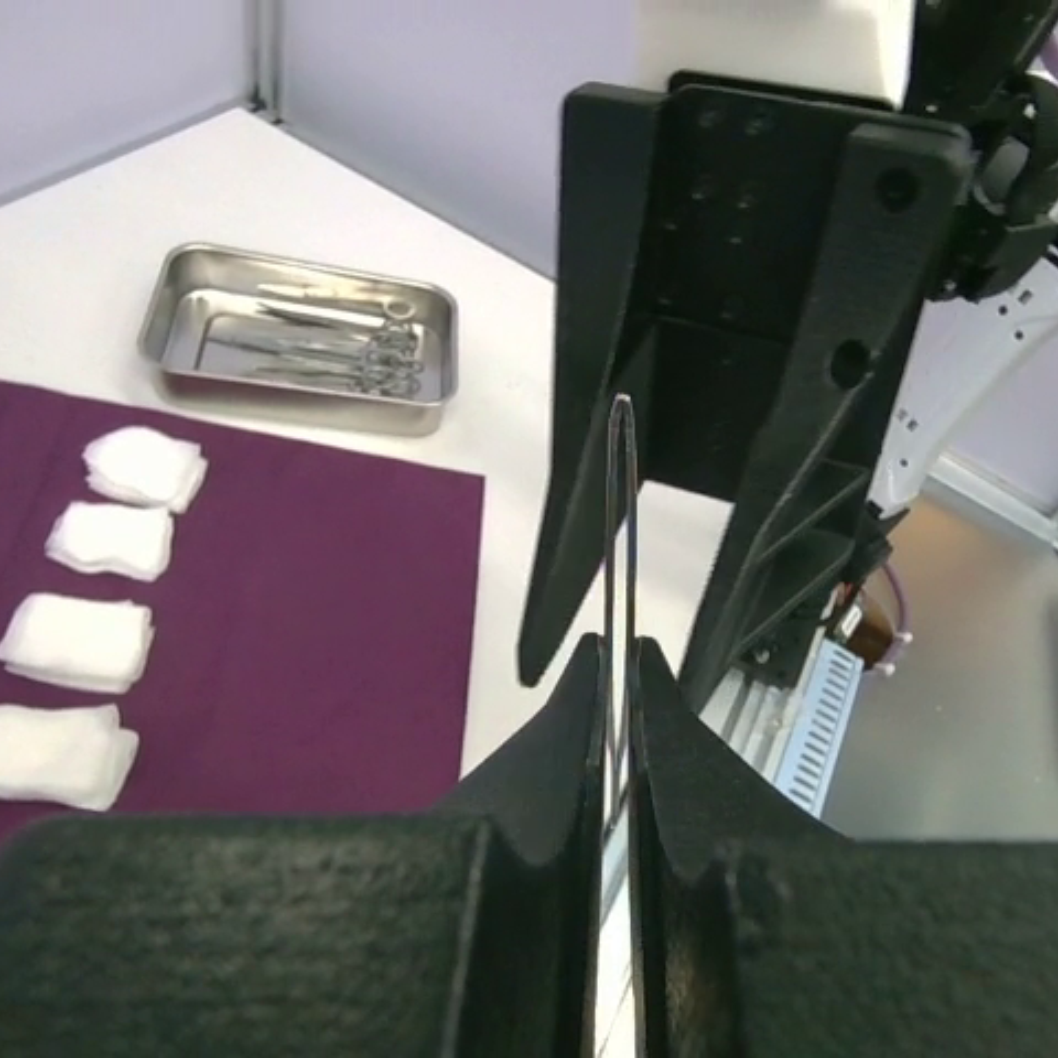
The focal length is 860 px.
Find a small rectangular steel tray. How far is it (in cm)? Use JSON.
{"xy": [247, 331], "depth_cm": 73.1}
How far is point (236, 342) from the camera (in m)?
0.720
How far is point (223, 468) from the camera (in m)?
0.638
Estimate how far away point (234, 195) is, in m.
0.841
